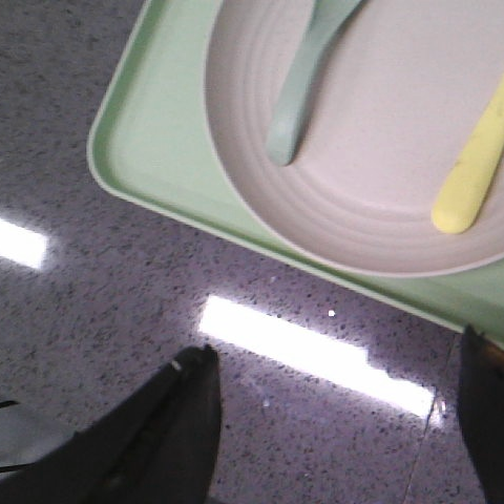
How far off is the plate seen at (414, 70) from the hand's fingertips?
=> 8.6 inches
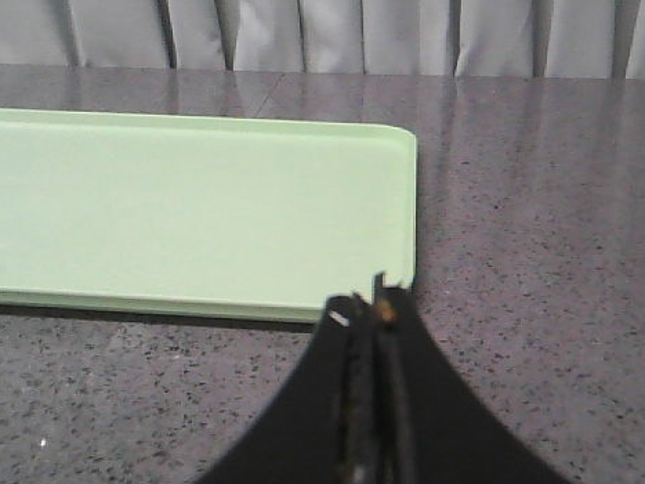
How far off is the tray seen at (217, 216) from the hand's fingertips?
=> 11.7 inches
